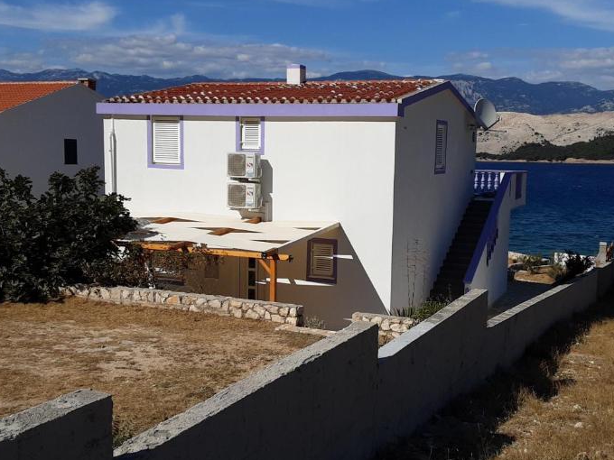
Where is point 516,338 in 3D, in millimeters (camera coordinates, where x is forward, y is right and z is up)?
(14438, 3893, -2025)

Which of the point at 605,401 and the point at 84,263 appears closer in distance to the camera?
the point at 605,401

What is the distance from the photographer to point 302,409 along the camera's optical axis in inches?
279

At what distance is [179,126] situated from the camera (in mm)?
18736

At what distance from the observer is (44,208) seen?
15.6m

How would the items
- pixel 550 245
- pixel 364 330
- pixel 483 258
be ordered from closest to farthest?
pixel 364 330 < pixel 483 258 < pixel 550 245

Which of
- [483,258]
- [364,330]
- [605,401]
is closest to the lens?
[364,330]

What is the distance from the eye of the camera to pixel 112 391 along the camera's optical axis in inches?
353

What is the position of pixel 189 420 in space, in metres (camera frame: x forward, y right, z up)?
(5.79, -0.87, -1.41)

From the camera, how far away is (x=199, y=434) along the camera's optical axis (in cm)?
576

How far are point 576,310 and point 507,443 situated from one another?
12439 mm

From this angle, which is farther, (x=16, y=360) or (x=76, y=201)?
(x=76, y=201)

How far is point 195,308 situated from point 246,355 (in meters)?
3.03

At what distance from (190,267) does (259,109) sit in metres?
3.87

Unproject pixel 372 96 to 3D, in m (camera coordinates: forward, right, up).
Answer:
(16.97, 1.42, 2.89)

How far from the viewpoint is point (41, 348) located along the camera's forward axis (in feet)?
36.7

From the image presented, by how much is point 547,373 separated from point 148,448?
10.1 m

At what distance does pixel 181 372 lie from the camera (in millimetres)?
9923

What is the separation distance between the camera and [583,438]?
9.81m

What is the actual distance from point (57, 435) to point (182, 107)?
47.7ft

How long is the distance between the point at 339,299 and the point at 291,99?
14.9 ft

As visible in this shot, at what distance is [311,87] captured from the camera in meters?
20.2

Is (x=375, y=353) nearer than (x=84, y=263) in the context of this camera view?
Yes
